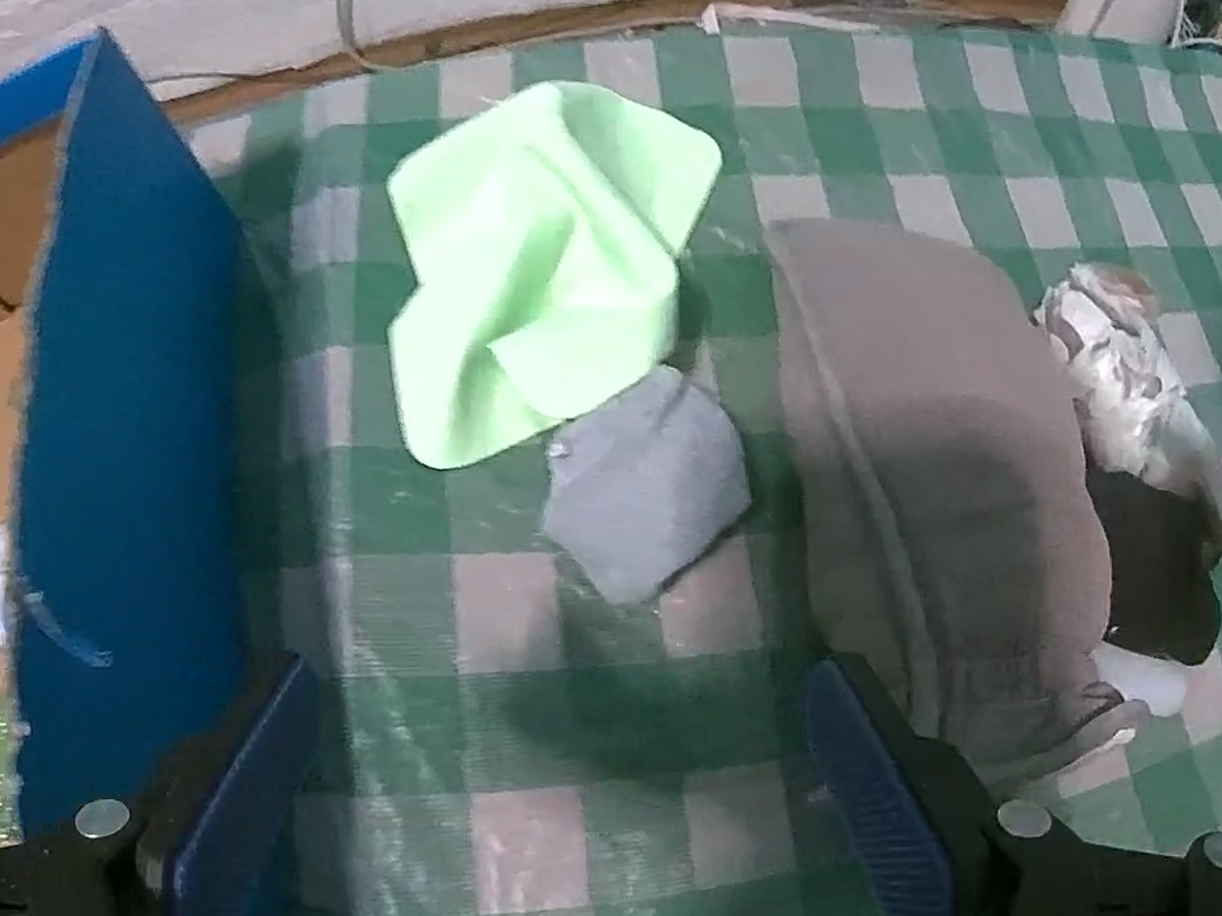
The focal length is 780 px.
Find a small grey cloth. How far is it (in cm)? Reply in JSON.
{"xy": [646, 490], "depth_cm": 20.0}
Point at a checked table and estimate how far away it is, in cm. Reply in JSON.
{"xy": [1133, 156], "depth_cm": 28.0}
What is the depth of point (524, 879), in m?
0.187
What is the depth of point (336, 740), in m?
0.199
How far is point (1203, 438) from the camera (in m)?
0.192
